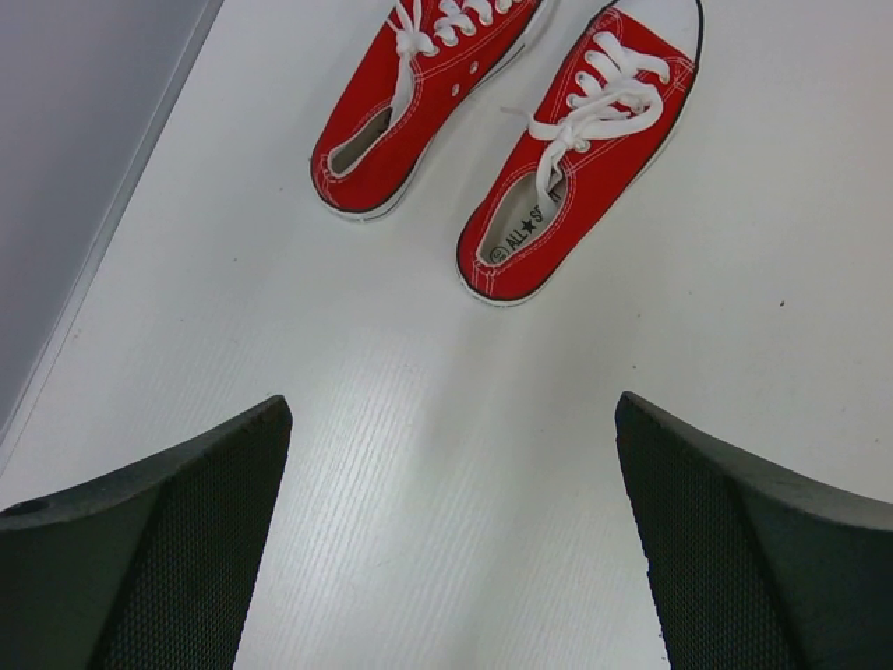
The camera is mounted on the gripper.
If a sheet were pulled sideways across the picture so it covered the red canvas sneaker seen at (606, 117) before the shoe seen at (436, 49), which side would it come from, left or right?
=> Right.
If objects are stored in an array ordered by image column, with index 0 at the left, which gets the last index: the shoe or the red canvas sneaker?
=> The red canvas sneaker.
